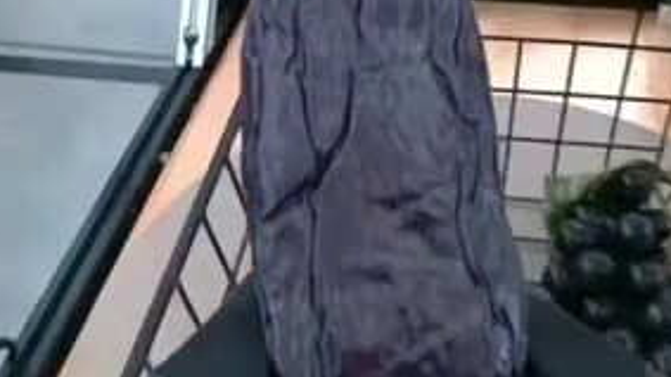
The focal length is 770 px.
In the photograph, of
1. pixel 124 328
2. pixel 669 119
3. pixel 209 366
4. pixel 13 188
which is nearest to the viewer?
pixel 209 366

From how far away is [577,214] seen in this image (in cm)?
33.7

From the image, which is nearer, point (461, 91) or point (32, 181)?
point (461, 91)

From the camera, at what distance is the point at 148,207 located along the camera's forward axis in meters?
0.440

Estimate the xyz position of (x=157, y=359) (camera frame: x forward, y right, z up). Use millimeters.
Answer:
(353, -82, -79)

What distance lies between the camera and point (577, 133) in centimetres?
46.3

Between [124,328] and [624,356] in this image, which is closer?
[624,356]

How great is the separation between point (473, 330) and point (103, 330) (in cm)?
33.0

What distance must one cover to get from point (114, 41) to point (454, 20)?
2.157 metres

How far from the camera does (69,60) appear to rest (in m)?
2.064

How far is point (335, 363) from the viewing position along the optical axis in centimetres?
7.7

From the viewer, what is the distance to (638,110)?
475mm

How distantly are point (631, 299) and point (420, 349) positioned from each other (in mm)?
264

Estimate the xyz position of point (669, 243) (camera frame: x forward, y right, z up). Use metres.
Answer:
(0.336, 0.145, -0.024)

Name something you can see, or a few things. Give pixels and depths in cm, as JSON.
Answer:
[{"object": "eggplant", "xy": [380, 160], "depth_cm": 8.5}]

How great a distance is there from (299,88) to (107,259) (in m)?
0.346

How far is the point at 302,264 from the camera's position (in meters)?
0.081

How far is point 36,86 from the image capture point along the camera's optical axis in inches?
77.97
